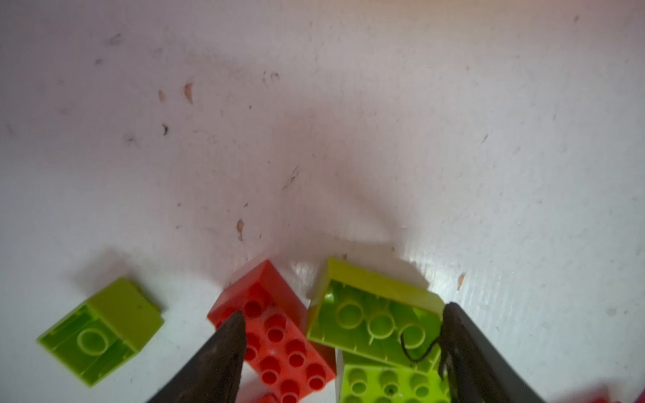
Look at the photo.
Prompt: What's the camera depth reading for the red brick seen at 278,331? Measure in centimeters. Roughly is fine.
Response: 11cm

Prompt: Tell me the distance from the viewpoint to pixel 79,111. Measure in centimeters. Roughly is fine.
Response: 10cm

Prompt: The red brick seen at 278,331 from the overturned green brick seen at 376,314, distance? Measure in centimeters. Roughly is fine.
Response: 5cm

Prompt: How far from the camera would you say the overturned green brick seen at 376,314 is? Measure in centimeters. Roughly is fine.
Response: 10cm

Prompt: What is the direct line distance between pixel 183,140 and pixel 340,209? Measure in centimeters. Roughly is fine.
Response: 8cm

